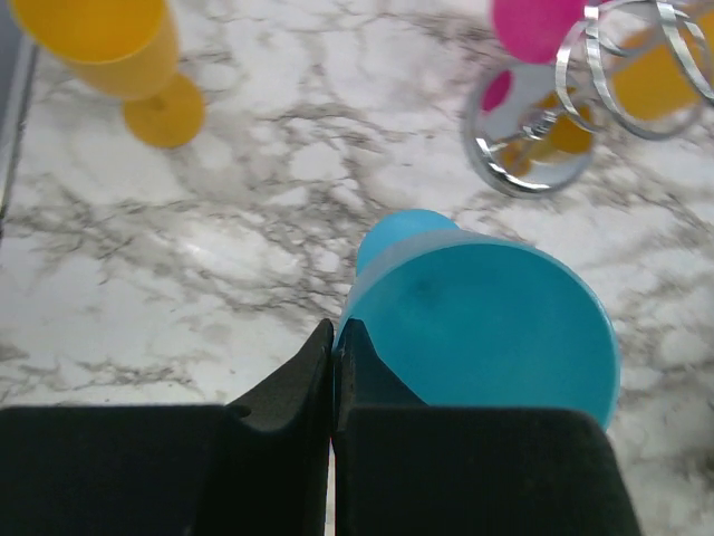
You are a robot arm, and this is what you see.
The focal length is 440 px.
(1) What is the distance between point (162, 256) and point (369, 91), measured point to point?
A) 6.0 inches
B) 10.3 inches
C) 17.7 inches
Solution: B
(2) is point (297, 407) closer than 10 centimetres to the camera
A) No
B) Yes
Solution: B
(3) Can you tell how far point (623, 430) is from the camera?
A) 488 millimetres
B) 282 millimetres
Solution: A
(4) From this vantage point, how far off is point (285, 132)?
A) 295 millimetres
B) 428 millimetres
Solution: B
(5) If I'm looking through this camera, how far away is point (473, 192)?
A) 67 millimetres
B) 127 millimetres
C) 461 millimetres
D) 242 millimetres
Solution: C
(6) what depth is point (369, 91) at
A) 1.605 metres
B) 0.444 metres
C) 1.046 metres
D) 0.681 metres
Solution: B
